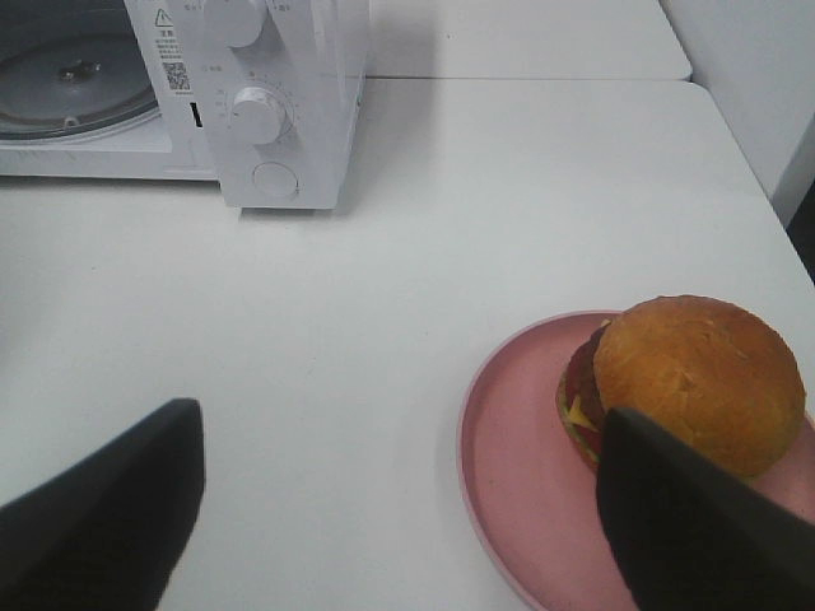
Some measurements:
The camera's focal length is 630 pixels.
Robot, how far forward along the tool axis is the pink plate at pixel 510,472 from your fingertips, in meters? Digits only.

0.194

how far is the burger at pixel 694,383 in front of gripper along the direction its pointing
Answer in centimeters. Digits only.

15.5

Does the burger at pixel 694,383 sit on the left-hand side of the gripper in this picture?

No

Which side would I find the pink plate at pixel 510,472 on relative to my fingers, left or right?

right

